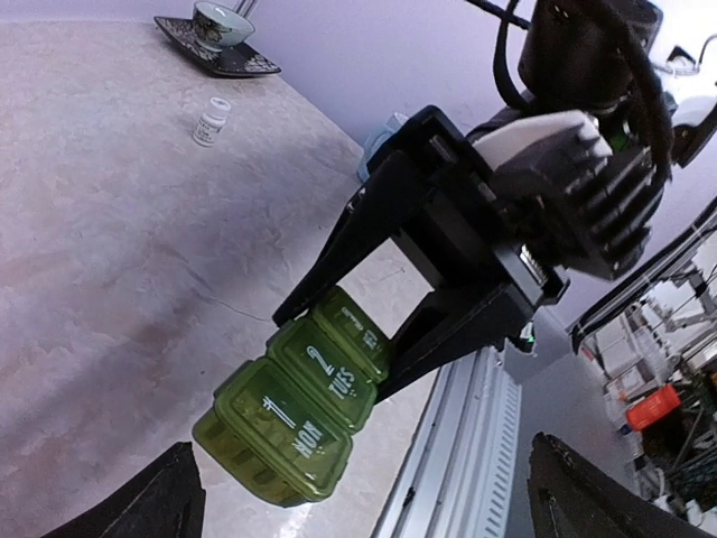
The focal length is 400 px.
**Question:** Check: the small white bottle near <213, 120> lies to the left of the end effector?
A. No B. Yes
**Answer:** B

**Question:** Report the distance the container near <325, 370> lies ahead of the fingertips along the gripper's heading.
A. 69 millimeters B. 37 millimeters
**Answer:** B

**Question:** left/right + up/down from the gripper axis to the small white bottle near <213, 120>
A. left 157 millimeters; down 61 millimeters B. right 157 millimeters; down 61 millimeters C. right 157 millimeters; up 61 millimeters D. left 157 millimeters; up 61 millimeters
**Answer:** D

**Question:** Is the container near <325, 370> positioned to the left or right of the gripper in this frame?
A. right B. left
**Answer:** B

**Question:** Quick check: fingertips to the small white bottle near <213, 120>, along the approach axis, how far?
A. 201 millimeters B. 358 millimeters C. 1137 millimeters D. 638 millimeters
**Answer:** B

